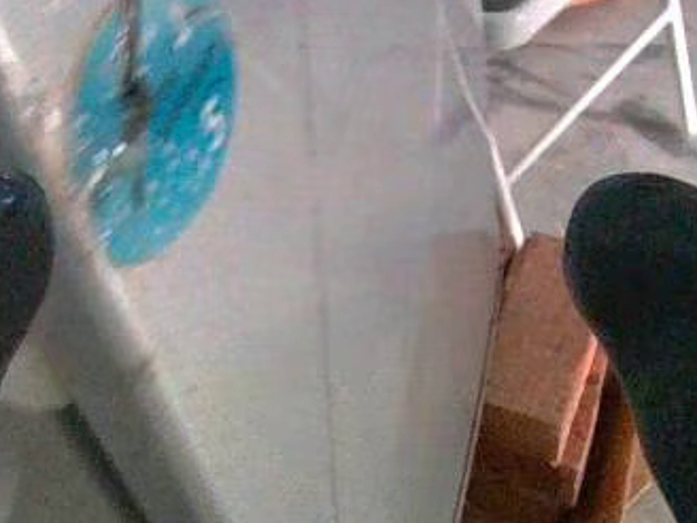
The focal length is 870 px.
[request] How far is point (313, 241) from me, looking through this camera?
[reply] Point (313, 241) lies at roughly 32.8 cm from the camera.
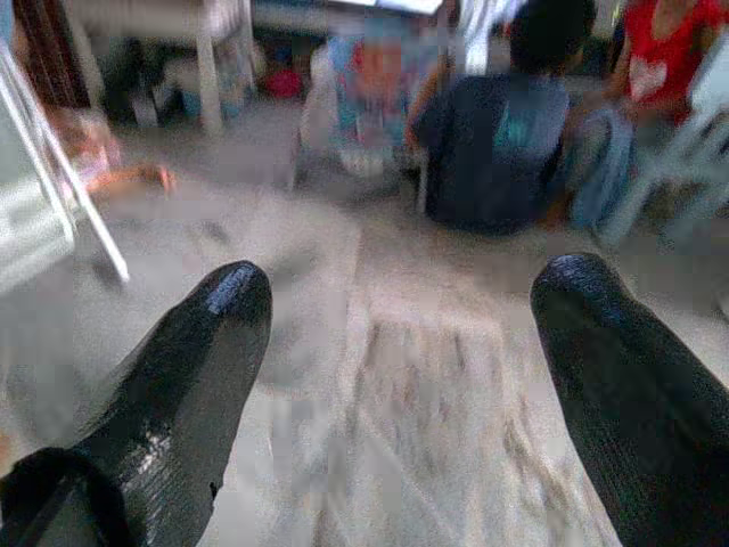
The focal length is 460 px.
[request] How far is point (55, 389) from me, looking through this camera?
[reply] Point (55, 389) lies at roughly 86.6 cm from the camera.
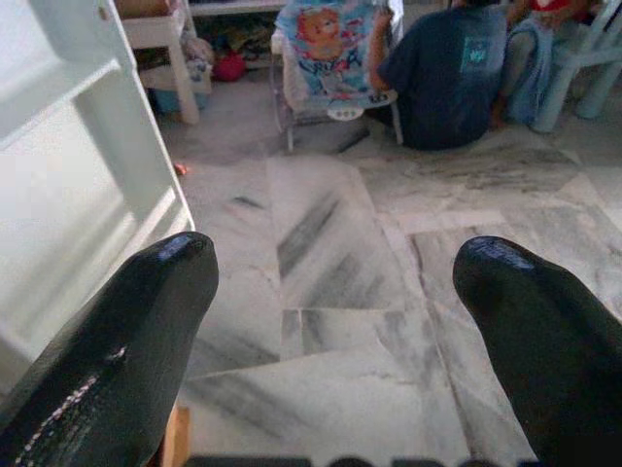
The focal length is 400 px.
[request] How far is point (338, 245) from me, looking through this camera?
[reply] Point (338, 245) lies at roughly 110.6 cm from the camera.
